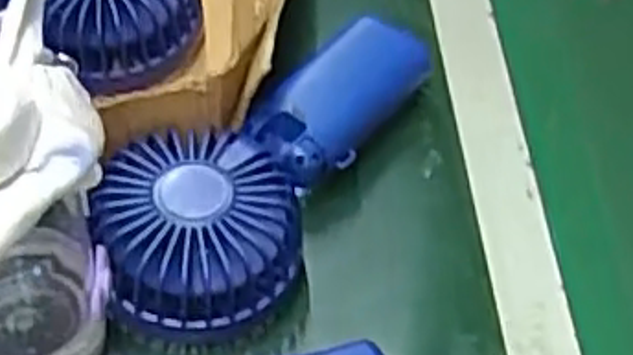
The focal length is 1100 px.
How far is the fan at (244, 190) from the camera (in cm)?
47.1
